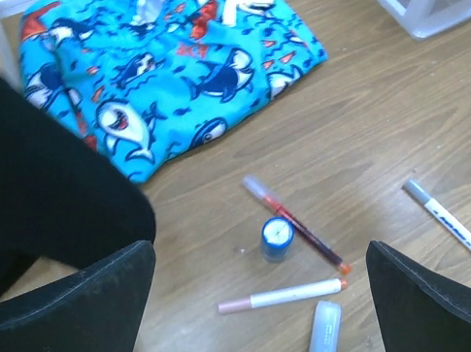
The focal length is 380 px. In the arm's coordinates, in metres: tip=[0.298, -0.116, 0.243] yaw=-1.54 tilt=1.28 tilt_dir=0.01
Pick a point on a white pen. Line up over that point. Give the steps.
White pen: pixel (319, 289)
Going straight down, the gripper lands at: (255, 318)
Offset right in the image ≈ 0.059 m
Offset up in the image ≈ 0.026 m
Image right, in the arm's axes = (cos(yaw), sin(yaw)) = (cos(-1.54), sin(-1.54)) = (0.031, -1.000)
Image up, in the arm's axes = (-sin(yaw), cos(yaw)) = (1.000, 0.031)
Move = offset right × image right + offset up × image up = 0.059 × (0.031, -1.000) + 0.026 × (1.000, 0.031) = (0.028, -0.058) m
Target = tip + move = (0.298, -0.116) + (0.028, -0.058) = (0.326, -0.174) m
Distance to move = √(0.028² + (-0.058)²) = 0.064 m
Lined up to begin with (within 0.02 m)? 0.064 ≥ 0.02, so no
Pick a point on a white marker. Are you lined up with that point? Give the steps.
White marker: pixel (449, 221)
Going straight down, the gripper lands at: (255, 318)
Offset right in the image ≈ 0.198 m
Offset up in the image ≈ 0.096 m
Image right, in the arm's axes = (cos(yaw), sin(yaw)) = (cos(-1.54), sin(-1.54)) = (0.031, -1.000)
Image up, in the arm's axes = (-sin(yaw), cos(yaw)) = (1.000, 0.031)
Move = offset right × image right + offset up × image up = 0.198 × (0.031, -1.000) + 0.096 × (1.000, 0.031) = (0.102, -0.195) m
Target = tip + move = (0.298, -0.116) + (0.102, -0.195) = (0.400, -0.311) m
Distance to move = √(0.102² + (-0.195)²) = 0.220 m
Lined up (within 0.02 m)? 0.220 ≥ 0.02, so no
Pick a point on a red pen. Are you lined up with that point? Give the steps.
Red pen: pixel (252, 183)
Going straight down, the gripper lands at: (255, 318)
Offset right in the image ≈ -0.007 m
Offset up in the image ≈ 0.133 m
Image right, in the arm's axes = (cos(yaw), sin(yaw)) = (cos(-1.54), sin(-1.54)) = (0.031, -1.000)
Image up, in the arm's axes = (-sin(yaw), cos(yaw)) = (1.000, 0.031)
Move = offset right × image right + offset up × image up = -0.007 × (0.031, -1.000) + 0.133 × (1.000, 0.031) = (0.133, 0.011) m
Target = tip + move = (0.298, -0.116) + (0.133, 0.011) = (0.431, -0.105) m
Distance to move = √(0.133² + 0.011²) = 0.133 m
Lined up (within 0.02 m)? 0.133 ≥ 0.02, so no
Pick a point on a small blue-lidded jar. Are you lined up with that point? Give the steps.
Small blue-lidded jar: pixel (278, 232)
Going straight down, the gripper lands at: (255, 318)
Offset right in the image ≈ 0.017 m
Offset up in the image ≈ 0.064 m
Image right, in the arm's axes = (cos(yaw), sin(yaw)) = (cos(-1.54), sin(-1.54)) = (0.031, -1.000)
Image up, in the arm's axes = (-sin(yaw), cos(yaw)) = (1.000, 0.031)
Move = offset right × image right + offset up × image up = 0.017 × (0.031, -1.000) + 0.064 × (1.000, 0.031) = (0.065, -0.015) m
Target = tip + move = (0.298, -0.116) + (0.065, -0.015) = (0.363, -0.131) m
Distance to move = √(0.065² + (-0.015)²) = 0.067 m
Lined up (within 0.02 m)? 0.067 ≥ 0.02, so no
